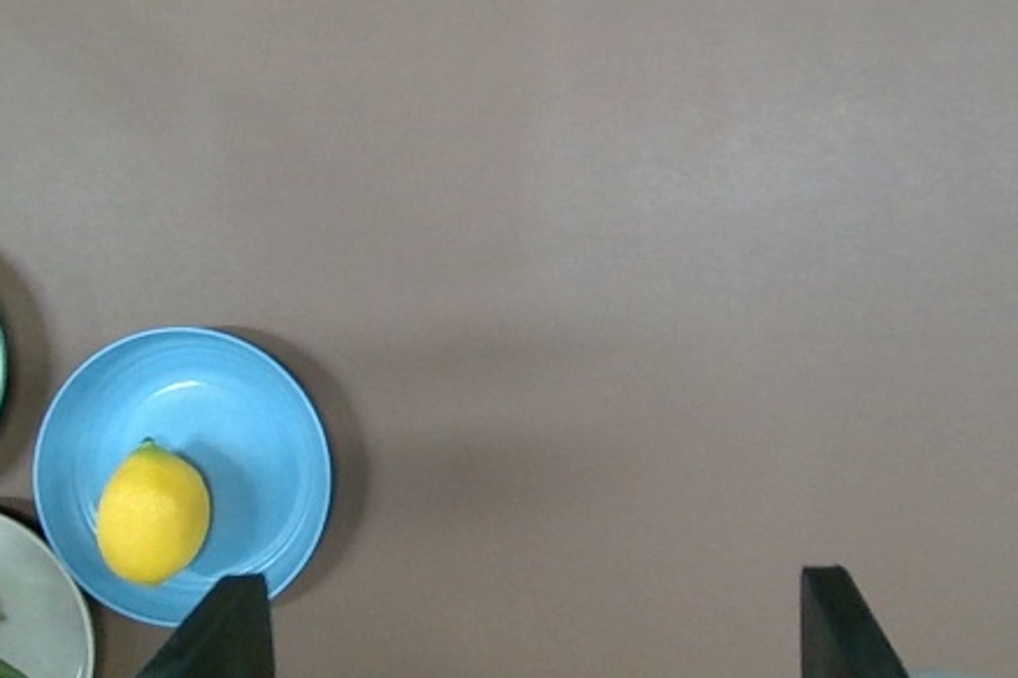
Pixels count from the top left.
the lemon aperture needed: 69 mm
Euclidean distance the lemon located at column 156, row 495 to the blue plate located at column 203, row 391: 76 mm
